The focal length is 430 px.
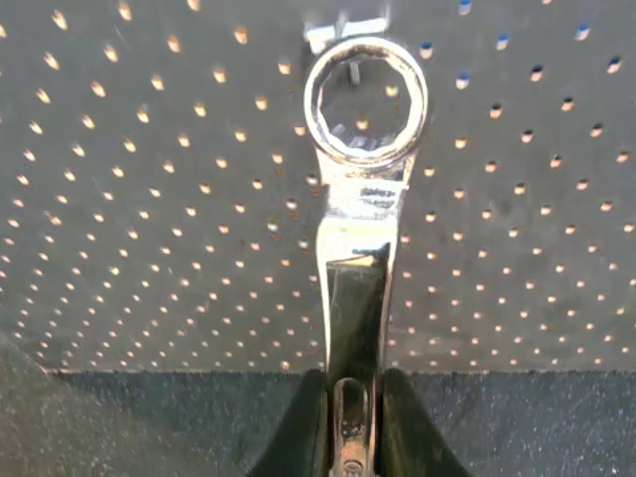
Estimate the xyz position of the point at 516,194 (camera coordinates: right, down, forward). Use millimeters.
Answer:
(87, -20, 183)

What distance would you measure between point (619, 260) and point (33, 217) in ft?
0.98

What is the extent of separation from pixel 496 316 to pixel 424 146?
12.3cm

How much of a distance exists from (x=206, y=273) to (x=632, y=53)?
0.716 feet

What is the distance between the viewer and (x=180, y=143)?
18.9 centimetres

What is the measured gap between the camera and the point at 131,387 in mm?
334

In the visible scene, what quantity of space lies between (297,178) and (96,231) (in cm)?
11.8

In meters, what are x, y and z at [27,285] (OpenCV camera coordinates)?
(-0.181, 0.029, 0.277)

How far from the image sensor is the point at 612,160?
0.546 feet

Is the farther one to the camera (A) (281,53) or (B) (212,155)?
(B) (212,155)

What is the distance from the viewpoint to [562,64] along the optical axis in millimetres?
144

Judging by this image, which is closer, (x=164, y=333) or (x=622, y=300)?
(x=622, y=300)

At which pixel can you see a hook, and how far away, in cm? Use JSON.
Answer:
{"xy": [351, 27], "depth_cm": 14.6}

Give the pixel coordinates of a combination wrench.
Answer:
(359,211)

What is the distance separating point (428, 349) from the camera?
27.4 centimetres

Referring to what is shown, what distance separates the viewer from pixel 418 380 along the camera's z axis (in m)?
0.29

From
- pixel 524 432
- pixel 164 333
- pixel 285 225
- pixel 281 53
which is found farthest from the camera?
pixel 164 333

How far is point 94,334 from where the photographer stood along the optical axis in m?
0.31

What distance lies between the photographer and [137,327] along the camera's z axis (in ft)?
0.97
